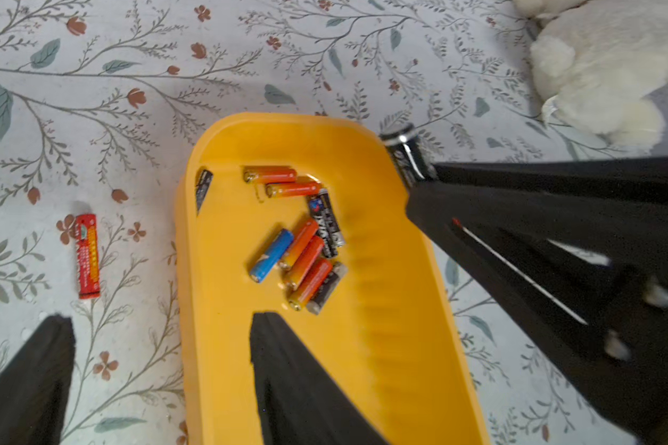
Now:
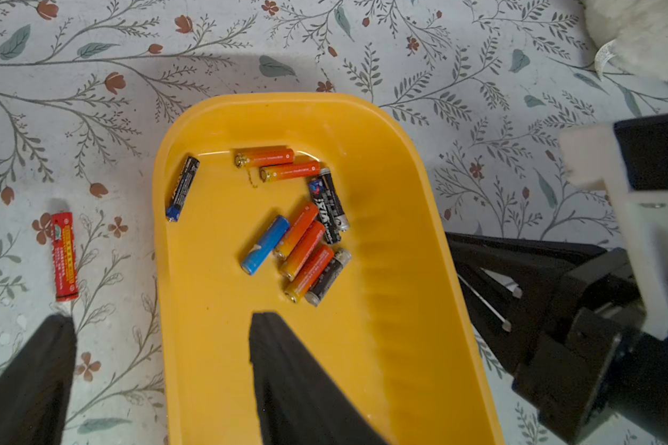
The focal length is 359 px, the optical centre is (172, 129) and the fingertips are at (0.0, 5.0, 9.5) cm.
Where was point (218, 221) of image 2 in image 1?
[229, 231]
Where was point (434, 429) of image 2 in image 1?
[425, 428]
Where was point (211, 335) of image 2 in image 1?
[222, 338]
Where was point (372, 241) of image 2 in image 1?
[366, 257]
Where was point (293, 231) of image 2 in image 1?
[296, 244]
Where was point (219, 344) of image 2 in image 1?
[229, 347]
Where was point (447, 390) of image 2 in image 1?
[437, 390]
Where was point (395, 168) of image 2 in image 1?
[386, 191]
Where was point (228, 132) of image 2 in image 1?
[240, 149]
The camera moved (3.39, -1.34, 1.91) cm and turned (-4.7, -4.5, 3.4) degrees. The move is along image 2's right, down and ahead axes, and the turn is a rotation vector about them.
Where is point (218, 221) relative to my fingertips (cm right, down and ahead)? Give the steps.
Match in image 1: (229, 231)
Lens distortion: small
Corrected for the turn = (229, 231) rotated by (4.7, 4.5, -3.4) degrees = (262, 197)
Parallax in x = 262 − 218 = 44 px
Pixels from centre = 262 − 172 = 90 px
Depth = (focal length × move right − pixels from centre × move ahead) ÷ parallax = (359 × 3.39 − 90 × 1.91) ÷ 44 = (1217.01 − 171.9) ÷ 44 = 1045.11 ÷ 44 = 23.8 cm
Right of the camera ≈ 3.1 cm
Down from the camera ≈ 5.8 cm
From the fingertips = (right, down, depth) − fingertips = (3.1, 5.8, 23.8) − (0.0, 5.0, 9.5) = (3.1, 0.8, 14.3) cm
Is that point where the fingertips would close? no
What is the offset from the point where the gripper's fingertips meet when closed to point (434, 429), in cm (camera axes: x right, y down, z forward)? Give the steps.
Match in image 1: (425, 428)
Lens distortion: small
Corrected for the turn = (425, 428) rotated by (4.7, 4.5, -3.4) degrees = (469, 381)
Parallax in y = 381 − 429 = -48 px
Pixels from centre = 381 − 129 = 252 px
Depth = (focal length × move down − pixels from centre × move ahead) ÷ parallax = (359 × (-1.34) − 252 × 1.91) ÷ (-48) = (-481.06 − 481.32) ÷ (-48) = -962.38 ÷ (-48) = 20.0 cm
Right of the camera ≈ 14.7 cm
Down from the camera ≈ 15.7 cm
From the fingertips = (right, down, depth) − fingertips = (14.7, 15.7, 20.0) − (0.0, 5.0, 9.5) = (14.7, 10.7, 10.5) cm
Is that point where the fingertips would close? no
